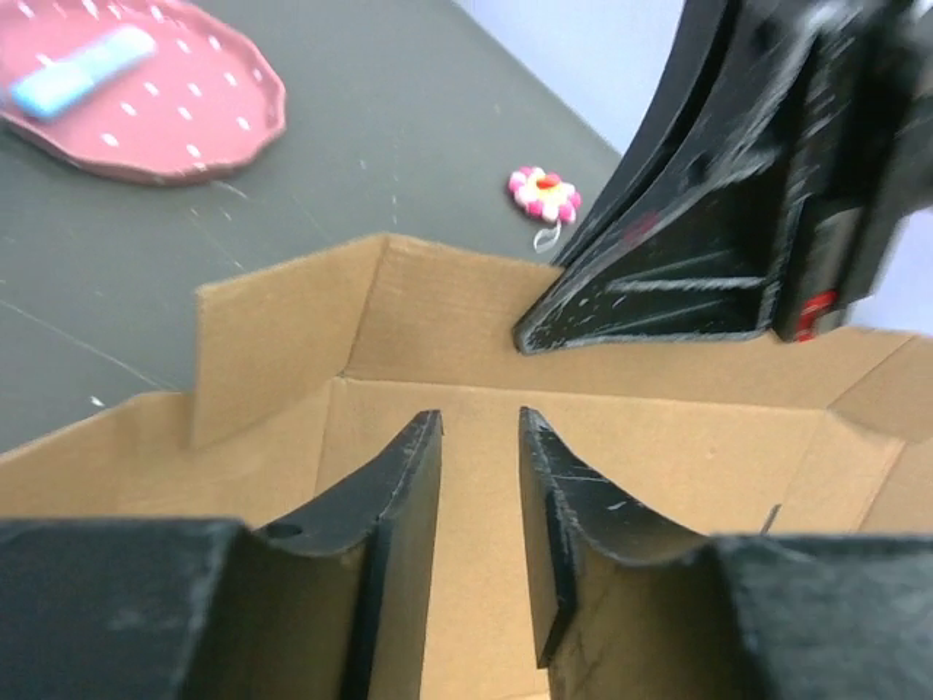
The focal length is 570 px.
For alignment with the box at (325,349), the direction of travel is left.
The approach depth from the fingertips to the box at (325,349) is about 3 centimetres.
